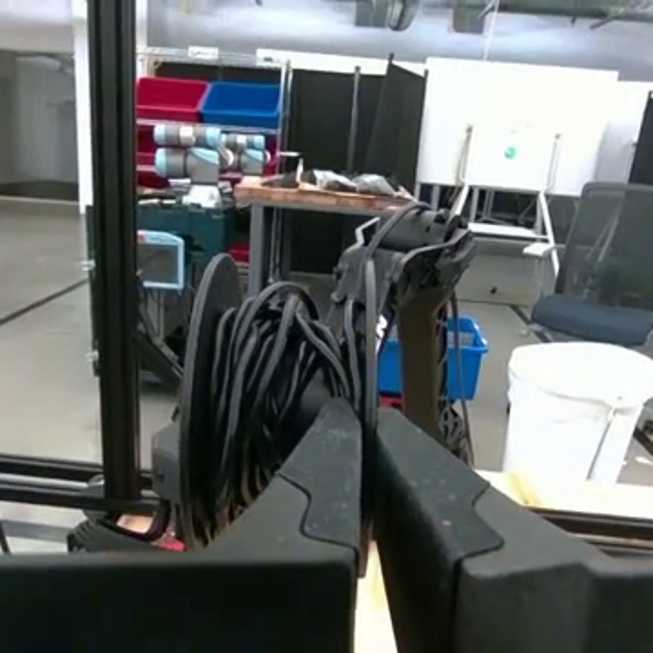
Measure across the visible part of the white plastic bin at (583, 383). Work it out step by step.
Physical size ≈ 37.4 cm
Opposite edges: (509, 407), (638, 415)
Size in the image = √((638 − 509)² + (415 − 407)²) = 129 px
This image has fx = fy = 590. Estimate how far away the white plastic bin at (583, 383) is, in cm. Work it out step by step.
Depth = focal length × physical size / size in the image = 590 × 37.4 / 129 = 171.1 cm
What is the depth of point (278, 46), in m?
5.097
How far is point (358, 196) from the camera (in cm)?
234.6
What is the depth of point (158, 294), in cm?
259.7
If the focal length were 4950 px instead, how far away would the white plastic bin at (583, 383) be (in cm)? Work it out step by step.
Depth = focal length × physical size / size in the image = 4950 × 37.4 / 129 = 1435.1 cm
